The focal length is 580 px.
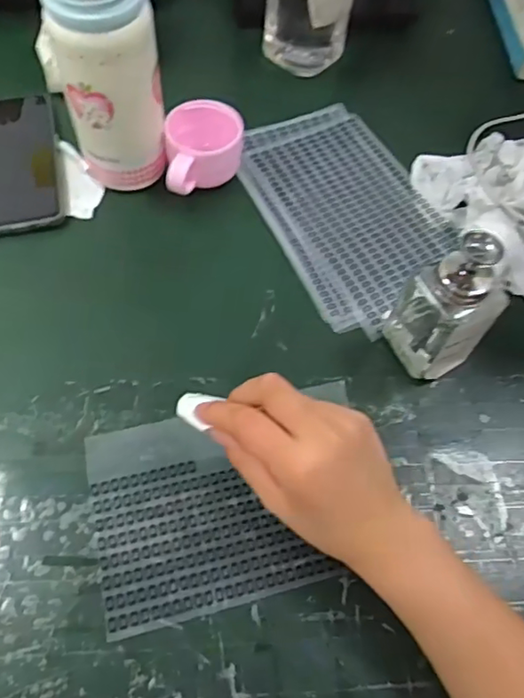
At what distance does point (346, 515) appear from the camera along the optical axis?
12.16 inches

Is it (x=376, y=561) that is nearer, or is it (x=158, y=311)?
(x=376, y=561)

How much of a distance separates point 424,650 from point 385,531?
0.070 metres

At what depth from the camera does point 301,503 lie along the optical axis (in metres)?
0.314

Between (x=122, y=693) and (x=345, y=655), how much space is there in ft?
0.434

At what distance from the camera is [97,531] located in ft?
1.220

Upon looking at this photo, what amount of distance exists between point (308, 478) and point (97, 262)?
0.298 meters

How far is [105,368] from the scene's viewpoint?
498mm

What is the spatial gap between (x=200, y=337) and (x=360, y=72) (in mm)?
463

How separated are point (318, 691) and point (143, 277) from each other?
0.341 m

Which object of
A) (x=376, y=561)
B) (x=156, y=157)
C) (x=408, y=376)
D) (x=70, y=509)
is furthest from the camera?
(x=156, y=157)

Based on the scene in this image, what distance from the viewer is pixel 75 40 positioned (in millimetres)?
392

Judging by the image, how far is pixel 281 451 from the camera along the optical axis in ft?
1.011

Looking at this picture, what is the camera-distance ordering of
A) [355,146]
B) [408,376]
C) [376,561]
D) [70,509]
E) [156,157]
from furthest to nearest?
1. [355,146]
2. [156,157]
3. [408,376]
4. [70,509]
5. [376,561]

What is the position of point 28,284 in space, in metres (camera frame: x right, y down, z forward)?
(-0.199, -0.055, 0.493)

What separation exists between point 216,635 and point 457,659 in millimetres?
139

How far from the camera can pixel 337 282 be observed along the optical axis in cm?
47.7

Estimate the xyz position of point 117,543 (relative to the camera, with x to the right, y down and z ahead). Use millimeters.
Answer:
(-92, 125, 369)

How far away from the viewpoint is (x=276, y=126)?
56.7 centimetres

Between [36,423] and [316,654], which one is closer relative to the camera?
[316,654]

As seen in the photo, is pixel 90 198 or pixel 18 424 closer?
pixel 18 424

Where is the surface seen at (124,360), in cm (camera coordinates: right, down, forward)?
(-11.9, 1.0, 50.0)

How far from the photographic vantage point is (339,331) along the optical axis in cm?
45.8
